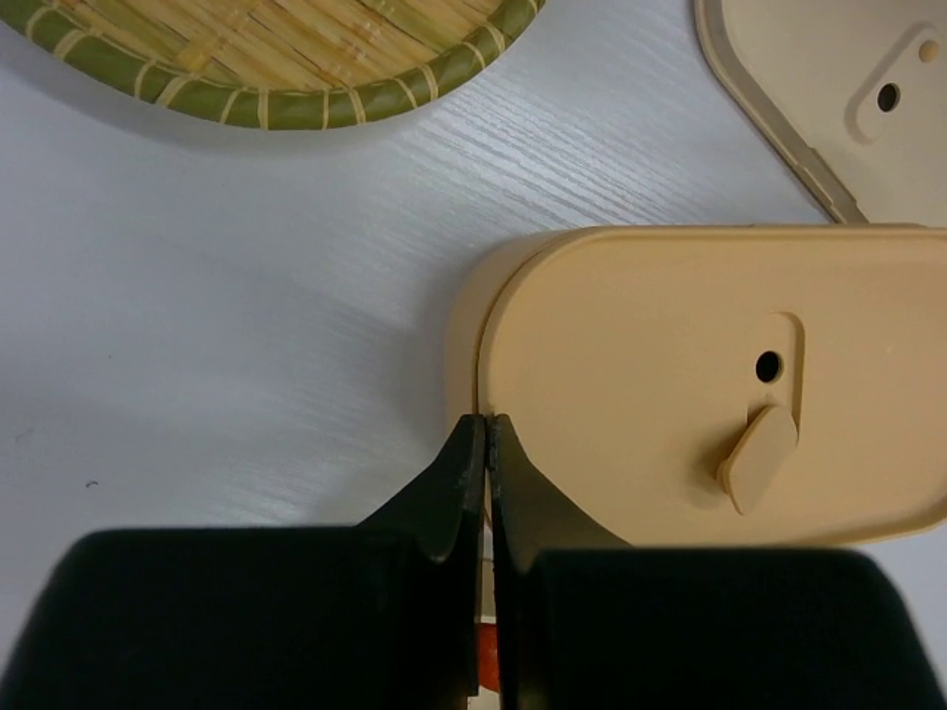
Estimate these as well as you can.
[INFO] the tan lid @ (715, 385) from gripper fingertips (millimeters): 68
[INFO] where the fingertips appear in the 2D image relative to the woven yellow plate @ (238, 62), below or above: below
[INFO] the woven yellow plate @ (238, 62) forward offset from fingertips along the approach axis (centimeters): 7
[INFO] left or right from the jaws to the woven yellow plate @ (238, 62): left
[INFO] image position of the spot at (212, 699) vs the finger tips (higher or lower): lower
